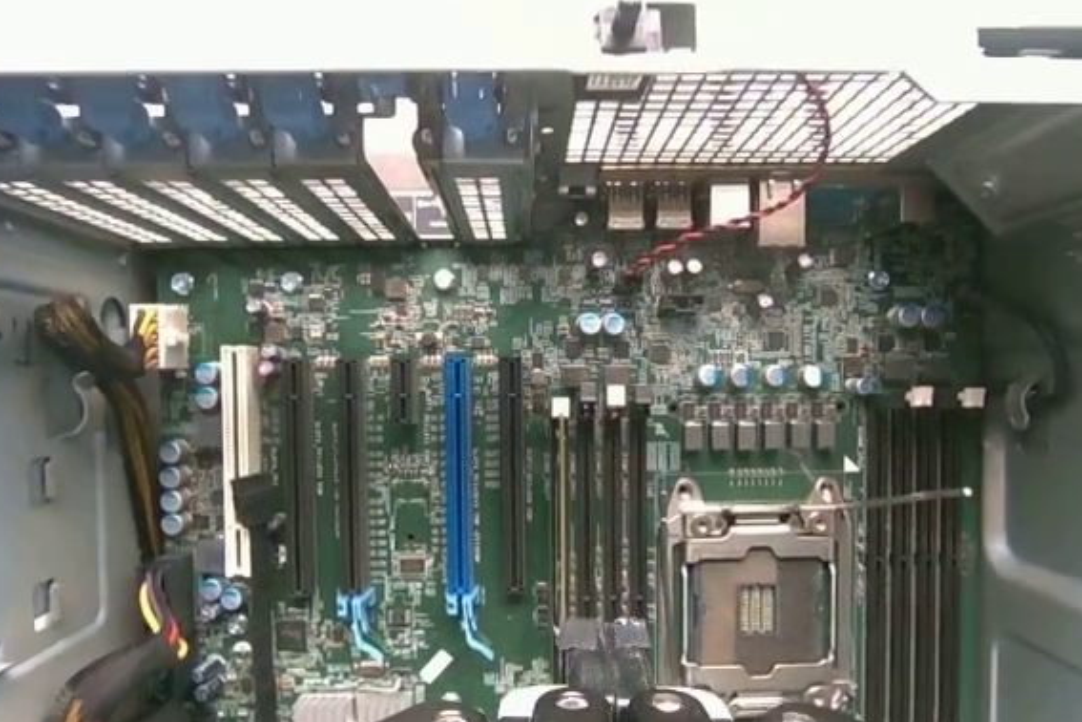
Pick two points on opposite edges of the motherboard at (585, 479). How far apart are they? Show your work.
Real span ≈ 29.7 cm
Edges: (162, 522), (928, 446)
Span in pixels = √((928 − 162)² + (522 − 446)²) = 770 px
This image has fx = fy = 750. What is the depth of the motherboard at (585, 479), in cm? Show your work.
Distance = focal length × real span ÷ span in pixels = 750 × 29.7 ÷ 770 = 28.9 cm
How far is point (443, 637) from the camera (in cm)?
29.4
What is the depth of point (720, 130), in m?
0.22
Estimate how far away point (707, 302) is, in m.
0.29
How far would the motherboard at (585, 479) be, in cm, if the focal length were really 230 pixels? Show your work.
Distance = focal length × real span ÷ span in pixels = 230 × 29.7 ÷ 770 = 8.9 cm
